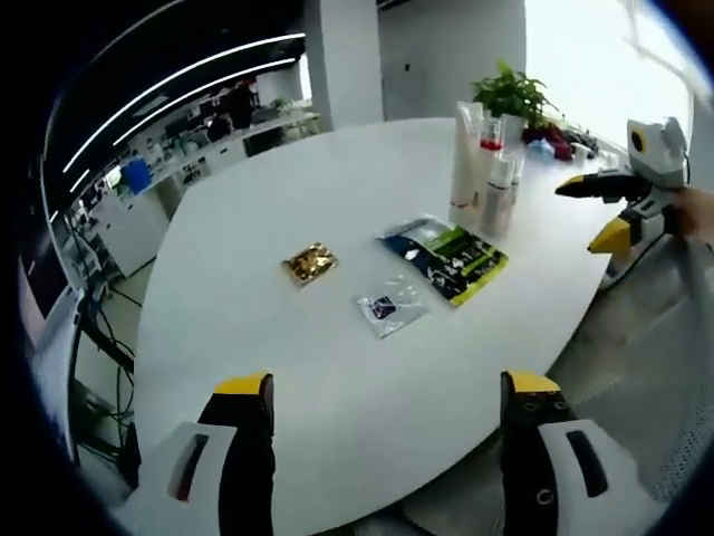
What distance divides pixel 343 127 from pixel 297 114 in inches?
24.87

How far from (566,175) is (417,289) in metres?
0.728

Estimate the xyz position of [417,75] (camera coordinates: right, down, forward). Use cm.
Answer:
(47.5, -254.4, 218.0)

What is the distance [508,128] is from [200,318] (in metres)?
1.170

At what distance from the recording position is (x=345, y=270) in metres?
0.295

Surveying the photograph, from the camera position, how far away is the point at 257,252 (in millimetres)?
337

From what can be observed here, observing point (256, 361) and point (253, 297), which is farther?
point (253, 297)

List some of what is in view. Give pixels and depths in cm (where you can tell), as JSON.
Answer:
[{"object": "small clear sachet", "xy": [391, 307]}, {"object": "smaller bottle", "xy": [500, 199], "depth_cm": 27.9}, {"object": "tall white tube", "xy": [463, 156], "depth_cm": 27.2}, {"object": "potted plant", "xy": [513, 95], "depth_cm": 61.8}, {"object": "round white table", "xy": [268, 335], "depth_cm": 23.3}, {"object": "red-capped pump bottle", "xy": [489, 162]}]

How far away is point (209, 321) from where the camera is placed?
9.74 inches

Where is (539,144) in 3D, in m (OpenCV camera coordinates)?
(0.566, -0.465, 0.603)

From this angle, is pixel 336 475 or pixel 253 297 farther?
pixel 253 297

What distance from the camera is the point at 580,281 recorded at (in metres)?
0.249

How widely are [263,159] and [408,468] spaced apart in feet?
3.273

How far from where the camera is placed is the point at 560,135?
2.199 feet

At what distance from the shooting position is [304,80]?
3459mm

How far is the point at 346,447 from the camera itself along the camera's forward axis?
0.504 ft

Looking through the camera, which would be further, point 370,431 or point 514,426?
point 370,431

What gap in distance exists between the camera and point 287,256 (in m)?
0.324
